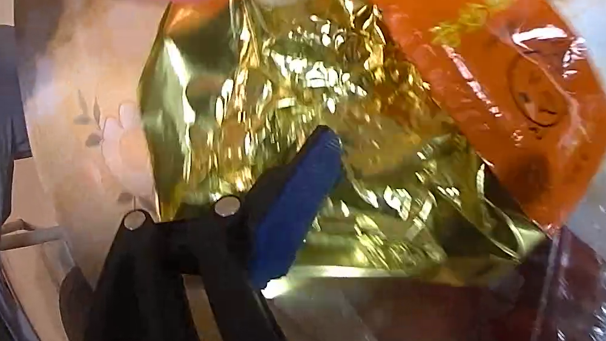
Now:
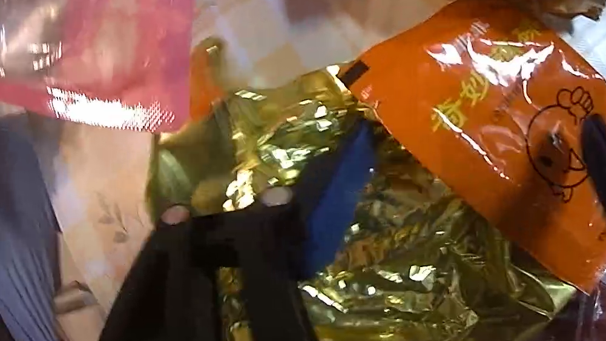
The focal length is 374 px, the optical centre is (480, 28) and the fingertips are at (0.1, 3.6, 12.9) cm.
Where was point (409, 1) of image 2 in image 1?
out of view
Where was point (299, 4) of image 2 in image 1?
out of view
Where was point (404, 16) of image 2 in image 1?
out of view
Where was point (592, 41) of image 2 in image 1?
[578, 8]
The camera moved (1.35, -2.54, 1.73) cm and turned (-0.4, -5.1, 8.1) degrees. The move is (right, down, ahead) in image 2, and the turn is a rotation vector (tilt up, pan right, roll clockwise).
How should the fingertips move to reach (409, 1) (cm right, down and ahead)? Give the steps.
Same point in image 1: out of view, so can't triangulate
Estimated depth ~ 15.0 cm
Right of the camera = (x - centre x) * depth / focal length = (409 - 480) * 15.0 / 374 = -2.8 cm
Down from the camera = (y - centre y) * depth / focal length = (1 - 28) * 15.0 / 374 = -1.1 cm
From the fingertips = (right, down, depth) - fingertips = (-2.8, -1.1, 15.0) - (0.1, 3.6, 12.9) = (-2.9, -4.7, 2.1) cm
Between the fingers? no
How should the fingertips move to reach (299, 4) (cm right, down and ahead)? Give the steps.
Same point in image 1: out of view, so can't triangulate
Estimated depth ~ 13.9 cm
Right of the camera ~ -7.4 cm
Down from the camera ~ -1.0 cm
From the fingertips = (right, down, depth) - fingertips = (-7.4, -1.0, 13.9) - (0.1, 3.6, 12.9) = (-7.5, -4.6, 1.0) cm
Between the fingers? no
